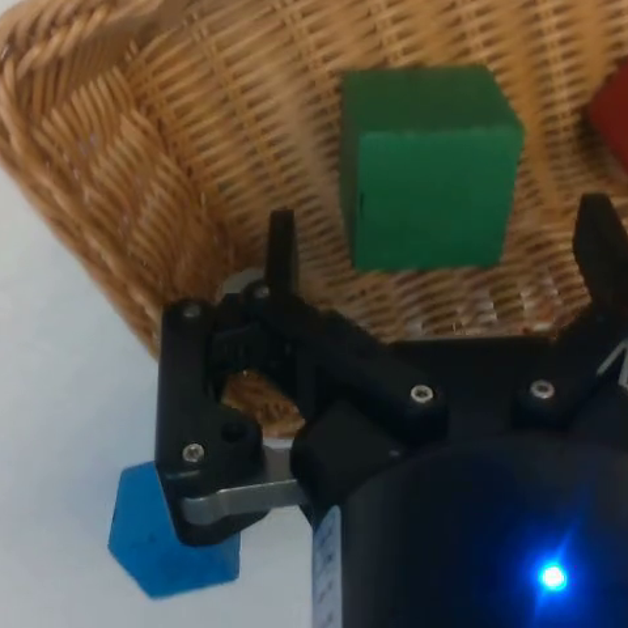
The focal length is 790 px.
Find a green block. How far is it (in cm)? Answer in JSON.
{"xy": [431, 147], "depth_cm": 22.1}
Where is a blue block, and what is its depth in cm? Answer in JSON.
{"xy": [166, 568], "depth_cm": 39.4}
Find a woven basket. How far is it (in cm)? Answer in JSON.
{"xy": [155, 123], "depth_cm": 27.9}
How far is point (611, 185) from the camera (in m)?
0.30
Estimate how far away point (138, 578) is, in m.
0.40
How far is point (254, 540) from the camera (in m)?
0.47
